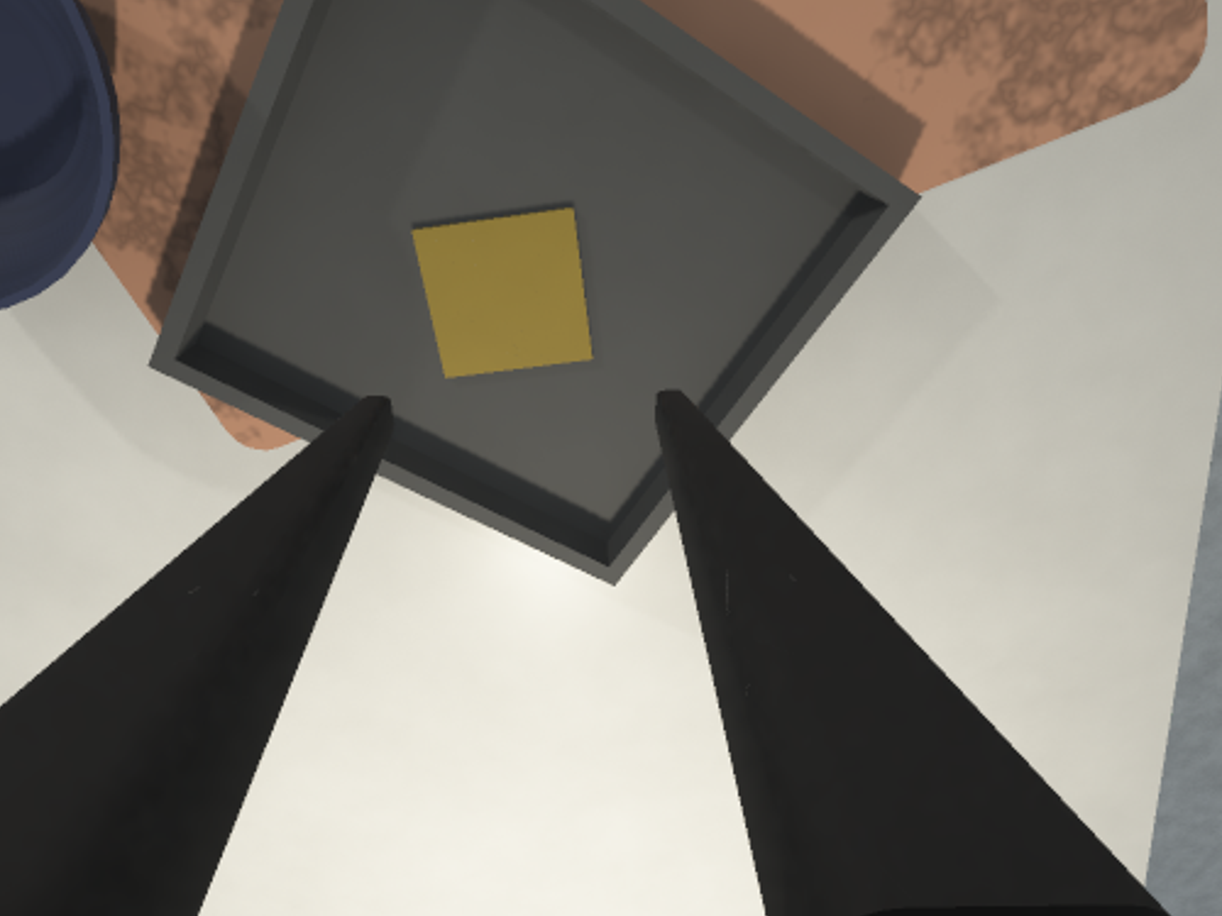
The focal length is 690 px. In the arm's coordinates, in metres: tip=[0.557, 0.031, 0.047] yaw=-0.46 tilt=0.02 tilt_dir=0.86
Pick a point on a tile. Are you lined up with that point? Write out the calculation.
Tile: at (504, 291)
Going straight down, the gripper lands at: (538, 272)
Error right in the picture ≈ -0.012 m
Error up in the picture ≈ -0.007 m
Picture right, in the arm's axes = (cos(yaw), sin(yaw)) = (cos(-0.46), sin(-0.46)) = (0.896, -0.444)
Picture up, in the arm's axes = (-sin(yaw), cos(yaw)) = (0.444, 0.896)
Move = error right * picture right + error up * picture up = -0.012 * (0.896, -0.444) + (-0.007) * (0.444, 0.896) = (-0.014, -0.001) m
New position = tip + move = (0.557, 0.031) + (-0.014, -0.001) = (0.543, 0.030) m
Distance to move = sqrt((-0.014)^2 + (-0.001)^2) = 0.014 m
Lined up (within 0.02 m)? 0.014 < 0.02, so yes
